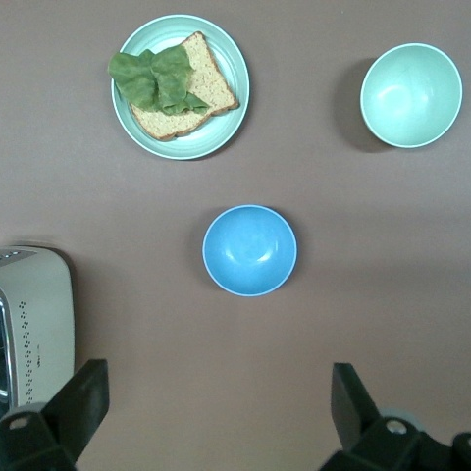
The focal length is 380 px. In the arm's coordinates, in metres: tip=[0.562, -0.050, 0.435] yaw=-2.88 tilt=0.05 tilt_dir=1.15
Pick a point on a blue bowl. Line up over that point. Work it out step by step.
Blue bowl: pixel (248, 247)
Going straight down, the gripper lands at: (246, 244)
Error right in the picture ≈ 0.004 m
Error up in the picture ≈ -0.005 m
Picture right, in the arm's axes = (cos(yaw), sin(yaw)) = (cos(-2.88), sin(-2.88)) = (-0.966, -0.259)
Picture up, in the arm's axes = (-sin(yaw), cos(yaw)) = (0.259, -0.966)
Move = error right × picture right + error up × picture up = 0.004 × (-0.966, -0.259) + (-0.005) × (0.259, -0.966) = (-0.005, 0.004) m
Goal = tip + move = (0.562, -0.050) + (-0.005, 0.004) = (0.557, -0.046) m
Length of the move = √((-0.005)² + 0.004²) = 0.006 m
Lined up before moving (within 0.02 m)? 0.006 < 0.02, so yes
